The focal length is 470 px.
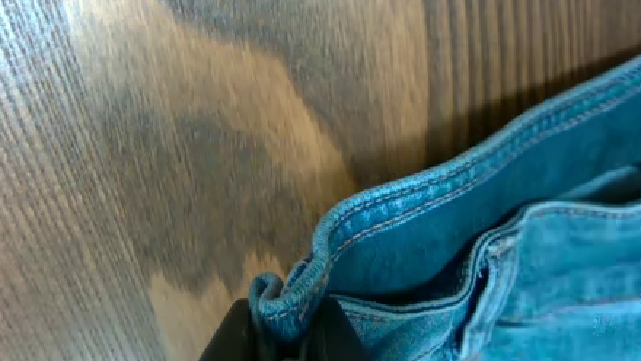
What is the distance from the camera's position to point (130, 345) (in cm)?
16.2

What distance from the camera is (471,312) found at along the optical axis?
16.9 cm

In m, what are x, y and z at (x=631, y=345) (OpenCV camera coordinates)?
(0.123, 0.065, 0.197)

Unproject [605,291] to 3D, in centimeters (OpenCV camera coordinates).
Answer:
(10.5, 4.1, 18.3)

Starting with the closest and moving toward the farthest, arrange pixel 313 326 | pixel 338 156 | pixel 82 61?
pixel 313 326 → pixel 82 61 → pixel 338 156

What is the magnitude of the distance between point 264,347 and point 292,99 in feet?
0.25

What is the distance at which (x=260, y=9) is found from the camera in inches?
5.11

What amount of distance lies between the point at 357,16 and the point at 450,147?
0.05 m

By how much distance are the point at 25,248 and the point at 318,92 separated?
0.10 m

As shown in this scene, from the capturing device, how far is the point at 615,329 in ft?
0.63

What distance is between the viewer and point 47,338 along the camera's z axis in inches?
6.11

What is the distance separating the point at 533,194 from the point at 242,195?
9.6cm

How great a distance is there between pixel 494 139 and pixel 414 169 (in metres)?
0.03

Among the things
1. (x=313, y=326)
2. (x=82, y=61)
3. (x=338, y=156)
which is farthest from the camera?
(x=338, y=156)

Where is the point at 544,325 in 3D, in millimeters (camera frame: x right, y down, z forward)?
(83, 54, 183)

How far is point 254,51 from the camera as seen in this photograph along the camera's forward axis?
0.438 ft

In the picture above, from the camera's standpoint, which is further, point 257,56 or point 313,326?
point 257,56

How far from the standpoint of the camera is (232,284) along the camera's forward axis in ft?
0.52

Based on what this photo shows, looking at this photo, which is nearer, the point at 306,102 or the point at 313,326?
the point at 313,326

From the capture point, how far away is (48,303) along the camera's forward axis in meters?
0.15

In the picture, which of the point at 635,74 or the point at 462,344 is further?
the point at 462,344

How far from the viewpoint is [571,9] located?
0.15 metres

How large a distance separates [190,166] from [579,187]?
0.13 m
